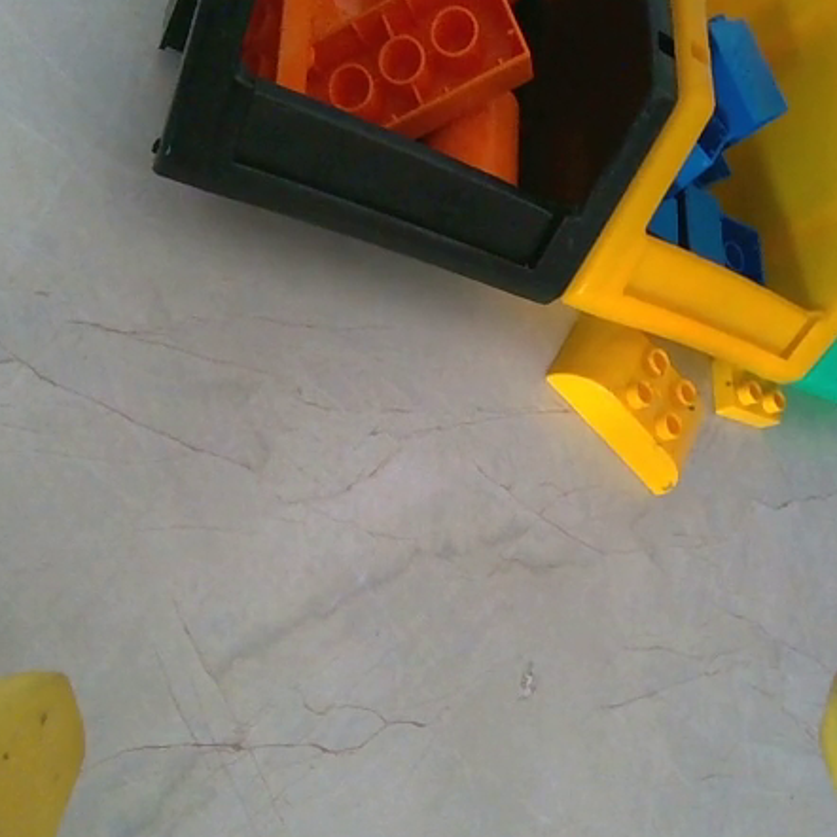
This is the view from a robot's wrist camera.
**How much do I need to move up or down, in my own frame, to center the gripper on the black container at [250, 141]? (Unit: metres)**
Up by 0.057 metres.

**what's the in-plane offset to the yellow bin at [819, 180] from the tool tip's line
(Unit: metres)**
Right by 0.147 metres, up by 0.033 metres.

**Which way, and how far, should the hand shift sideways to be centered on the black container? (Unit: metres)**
Left by 0.044 metres.

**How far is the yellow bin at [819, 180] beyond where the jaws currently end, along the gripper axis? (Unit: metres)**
0.235 metres.

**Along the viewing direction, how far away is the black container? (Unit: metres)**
0.168 metres.

